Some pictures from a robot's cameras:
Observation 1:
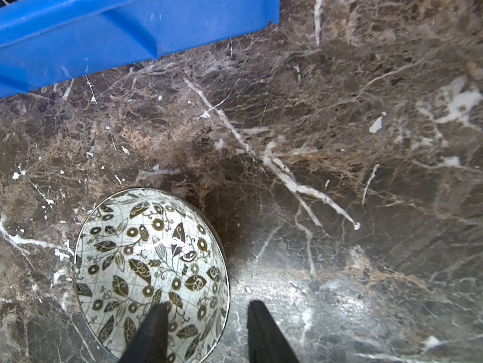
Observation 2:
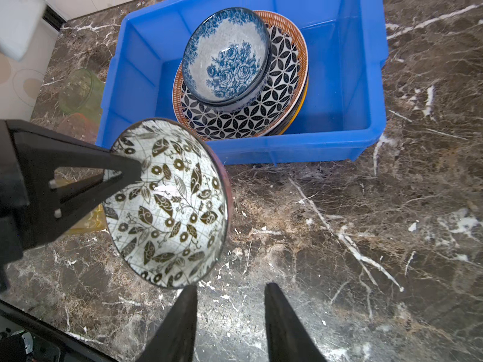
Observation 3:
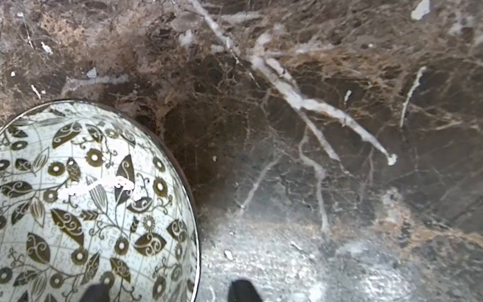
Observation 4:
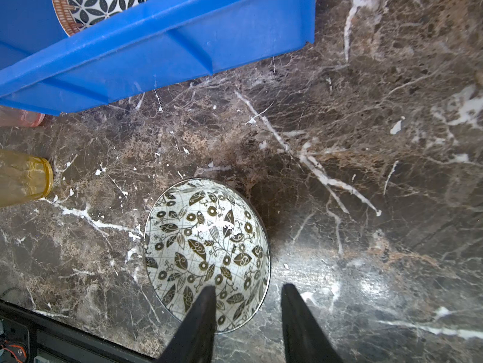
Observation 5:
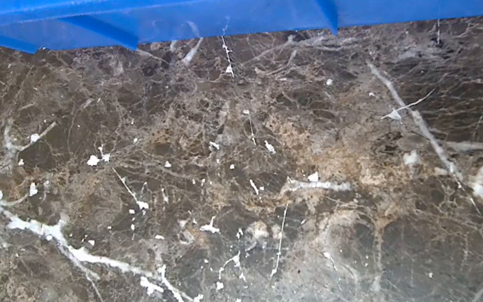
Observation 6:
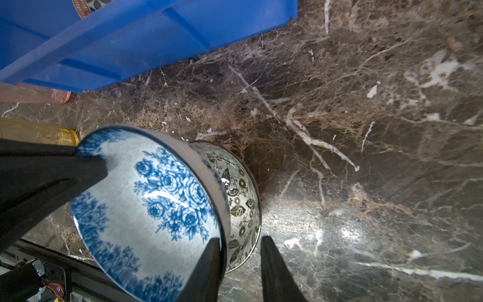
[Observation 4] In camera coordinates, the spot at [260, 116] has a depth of 20 centimetres.
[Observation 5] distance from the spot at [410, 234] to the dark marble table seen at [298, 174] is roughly 8 centimetres
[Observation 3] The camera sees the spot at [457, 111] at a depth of 19 centimetres.
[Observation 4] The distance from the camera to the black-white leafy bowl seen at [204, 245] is 22 centimetres.
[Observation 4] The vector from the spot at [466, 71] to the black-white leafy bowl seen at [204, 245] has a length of 26 centimetres.
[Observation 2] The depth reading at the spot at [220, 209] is 17 centimetres.
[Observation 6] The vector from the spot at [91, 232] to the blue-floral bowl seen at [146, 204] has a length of 4 centimetres.
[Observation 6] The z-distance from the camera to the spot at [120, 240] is 13 centimetres.
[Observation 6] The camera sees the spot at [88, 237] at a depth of 12 centimetres.
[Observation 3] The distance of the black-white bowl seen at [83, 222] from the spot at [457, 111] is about 20 centimetres.
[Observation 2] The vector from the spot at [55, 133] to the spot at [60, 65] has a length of 62 centimetres.
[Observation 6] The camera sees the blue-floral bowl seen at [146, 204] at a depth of 14 centimetres.
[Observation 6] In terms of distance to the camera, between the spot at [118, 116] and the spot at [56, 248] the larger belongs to the spot at [56, 248].
